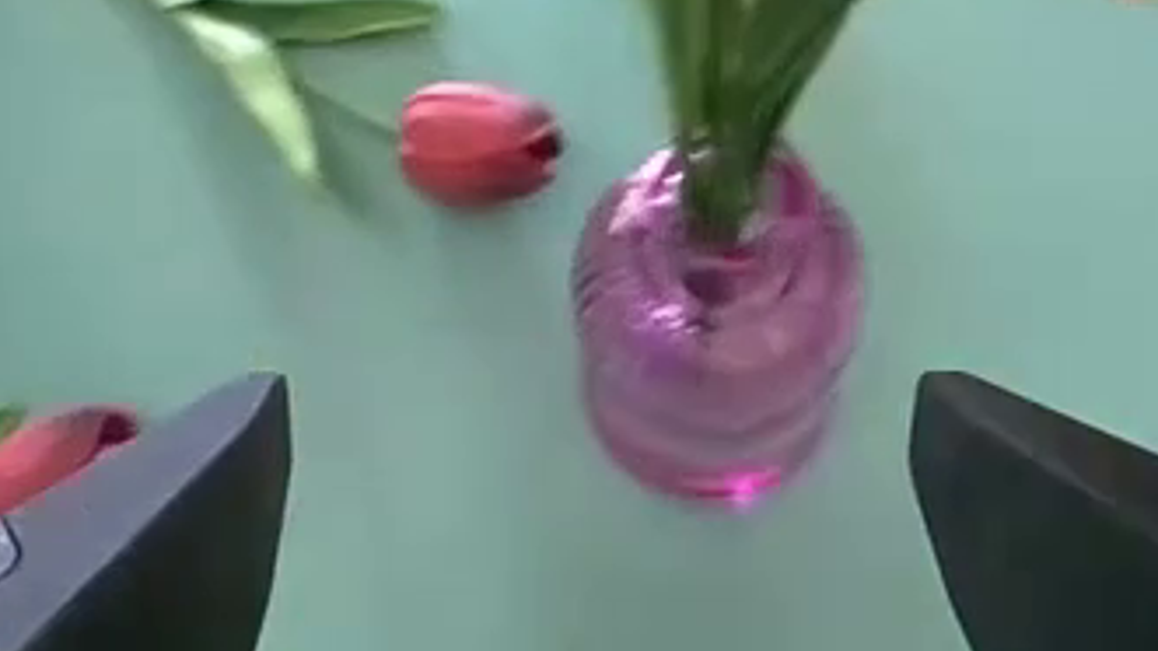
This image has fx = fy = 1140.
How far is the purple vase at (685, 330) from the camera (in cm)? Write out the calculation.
Physical size: about 5.5 cm
Opposite edges: (579, 330), (858, 330)
Size in pixels = 858 - 579 = 279 px
Distance = focal length * physical size / size in pixels = 1140 * 5.5 / 279 = 22.5 cm
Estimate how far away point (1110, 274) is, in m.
0.312
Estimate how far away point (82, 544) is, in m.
0.071
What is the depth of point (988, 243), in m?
0.320
